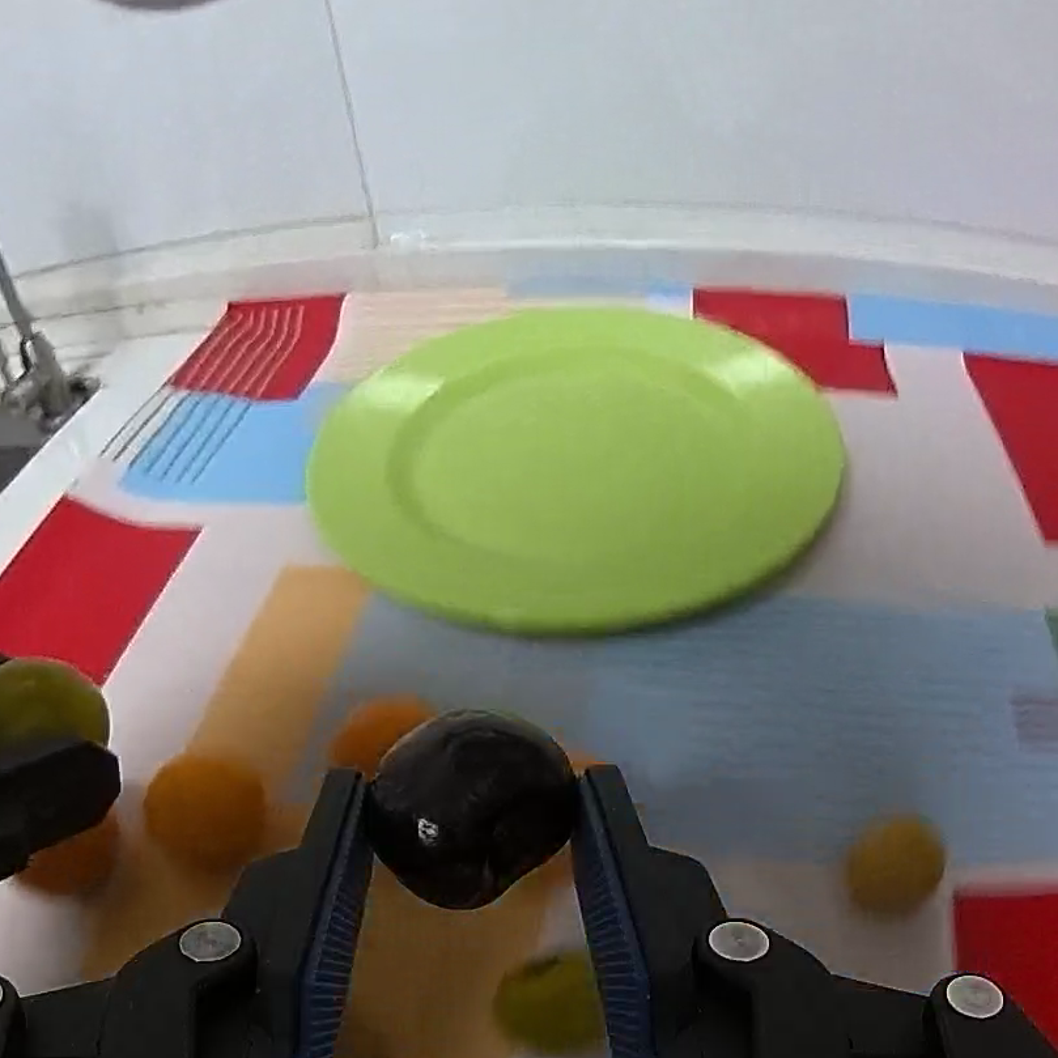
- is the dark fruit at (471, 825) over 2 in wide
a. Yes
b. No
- b
